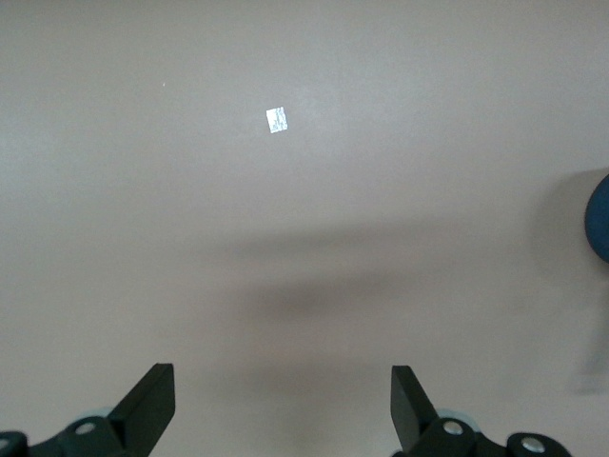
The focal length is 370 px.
Q1. Between the surface at (388,241) and the surface at (365,29), how far is it?
A1. Approx. 28.7cm

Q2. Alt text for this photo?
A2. Gripper above a nearly bare surface

Q3. Based on this photo, what's the distance between the surface at (94,312) and the small white scrap seen at (278,121)?
A3. Approx. 40.9cm

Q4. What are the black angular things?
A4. They are the jaws of the gripper.

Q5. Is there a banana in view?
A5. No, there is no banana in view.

